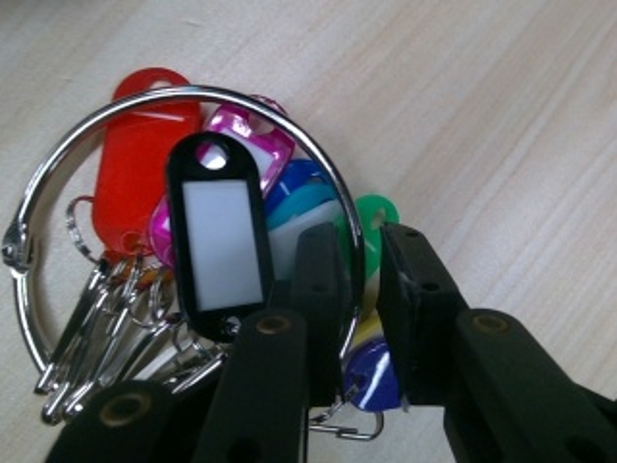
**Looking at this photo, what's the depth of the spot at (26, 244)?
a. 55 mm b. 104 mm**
b.

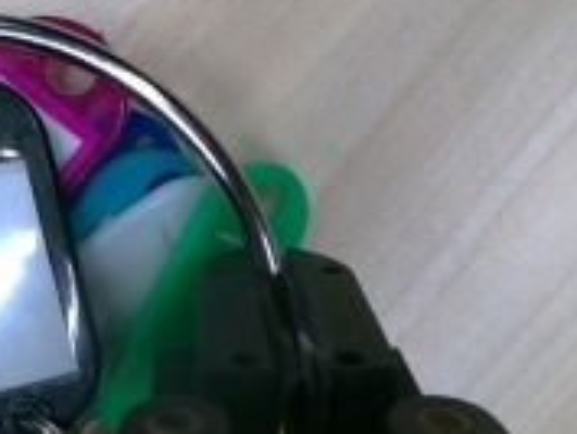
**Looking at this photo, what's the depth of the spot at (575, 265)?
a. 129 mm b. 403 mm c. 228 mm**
a.

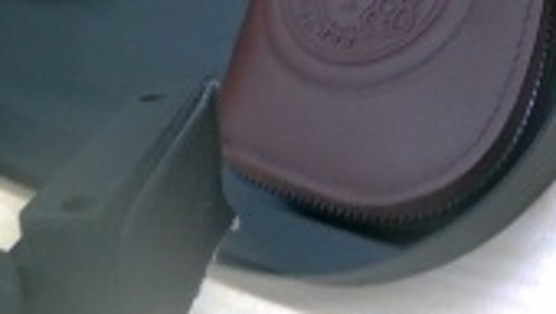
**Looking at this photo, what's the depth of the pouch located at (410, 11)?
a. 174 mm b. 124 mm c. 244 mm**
a.

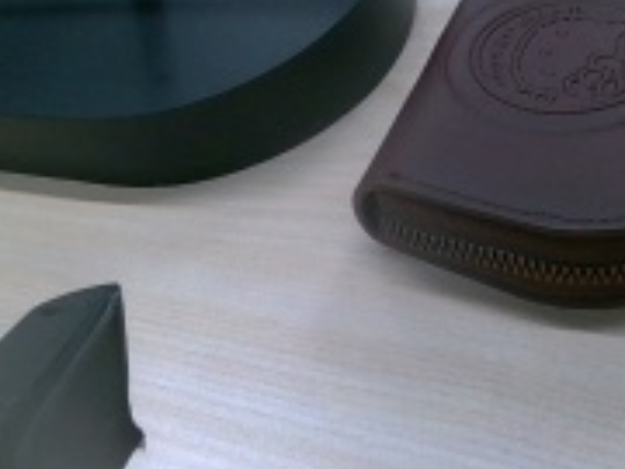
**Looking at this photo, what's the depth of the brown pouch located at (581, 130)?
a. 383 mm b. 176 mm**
b.

